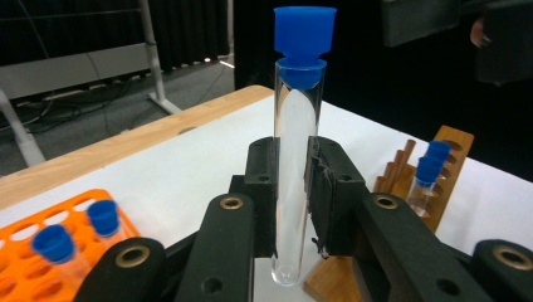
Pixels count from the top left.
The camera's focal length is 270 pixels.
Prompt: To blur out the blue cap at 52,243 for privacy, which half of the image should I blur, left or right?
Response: Left.

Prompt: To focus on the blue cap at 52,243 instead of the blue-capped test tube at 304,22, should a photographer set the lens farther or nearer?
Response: Farther.

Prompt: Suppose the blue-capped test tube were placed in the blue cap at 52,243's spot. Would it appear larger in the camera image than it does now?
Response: No.

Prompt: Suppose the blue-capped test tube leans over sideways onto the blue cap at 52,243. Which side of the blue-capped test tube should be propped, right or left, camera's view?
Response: Left.

